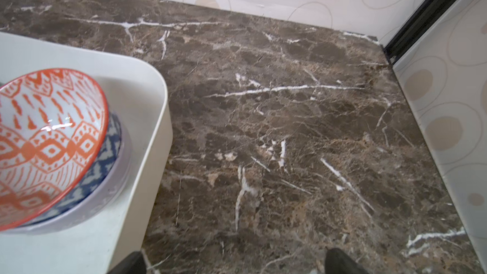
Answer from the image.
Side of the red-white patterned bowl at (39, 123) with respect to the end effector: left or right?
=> left
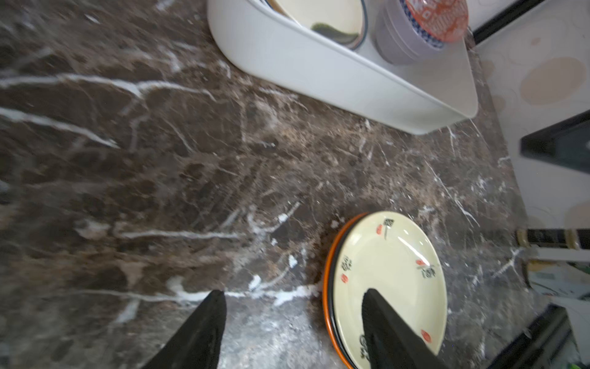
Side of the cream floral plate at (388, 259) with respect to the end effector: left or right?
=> right
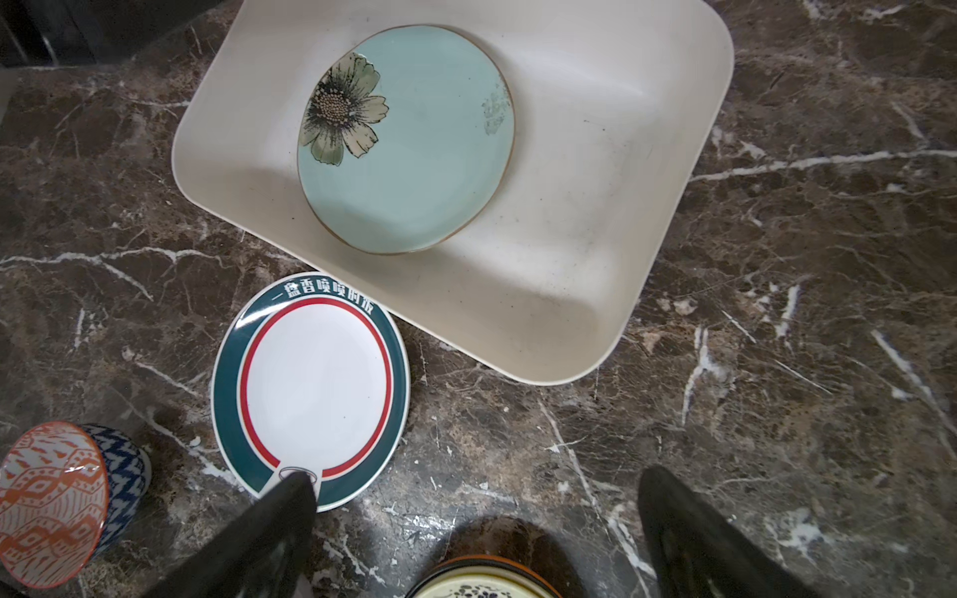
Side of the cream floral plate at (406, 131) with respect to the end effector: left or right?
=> left
